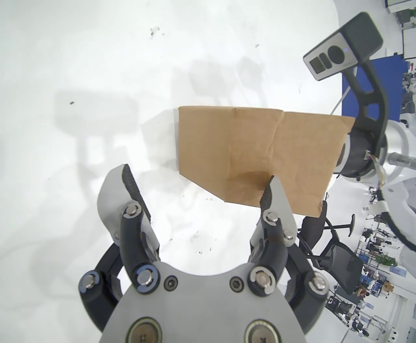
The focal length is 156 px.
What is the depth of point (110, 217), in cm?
7.9
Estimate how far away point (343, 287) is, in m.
1.108
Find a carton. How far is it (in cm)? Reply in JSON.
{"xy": [259, 155], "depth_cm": 11.8}
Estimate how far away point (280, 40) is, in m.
0.274
